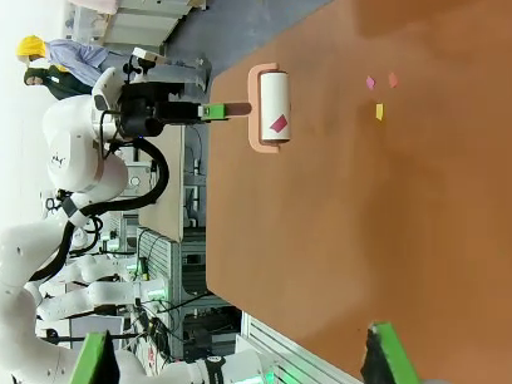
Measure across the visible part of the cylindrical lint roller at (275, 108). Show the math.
True size ≈ 10.5 cm
Edge pixels: (275, 72), (275, 141)
Apparent size = 141 - 72 = 69 px
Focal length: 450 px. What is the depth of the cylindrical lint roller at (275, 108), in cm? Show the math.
Depth = focal length · true size / apparent size = 450 · 10.5 / 69 = 68.5 cm
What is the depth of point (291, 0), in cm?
233.4
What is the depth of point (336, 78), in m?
0.71
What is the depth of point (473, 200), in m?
0.46
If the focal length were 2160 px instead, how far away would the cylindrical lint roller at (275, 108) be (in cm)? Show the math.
Depth = focal length · true size / apparent size = 2160 · 10.5 / 69 = 328.7 cm
